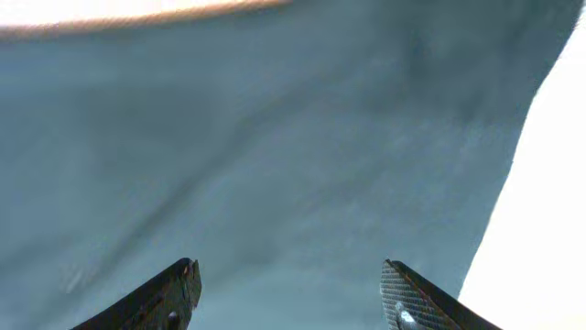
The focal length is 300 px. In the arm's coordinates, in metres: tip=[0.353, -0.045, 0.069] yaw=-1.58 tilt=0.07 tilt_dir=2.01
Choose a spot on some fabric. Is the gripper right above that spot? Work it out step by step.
Fabric: pixel (276, 156)
Spot straight below the gripper: (300, 162)
Gap right in the image ≈ -0.014 m
Gap up in the image ≈ 0.003 m
Image right, in the arm's axes = (cos(yaw), sin(yaw)) = (cos(-1.58), sin(-1.58)) = (-0.009, -1.000)
Image up, in the arm's axes = (-sin(yaw), cos(yaw)) = (1.000, -0.009)
Move = gap right * image right + gap up * image up = -0.014 * (-0.009, -1.000) + 0.003 * (1.000, -0.009) = (0.003, 0.014) m
New position = tip + move = (0.353, -0.045) + (0.003, 0.014) = (0.356, -0.031) m
Length of the move = sqrt(0.003^2 + 0.014^2) = 0.014 m
Lined up (within 0.02 m)? 0.014 < 0.02, so yes
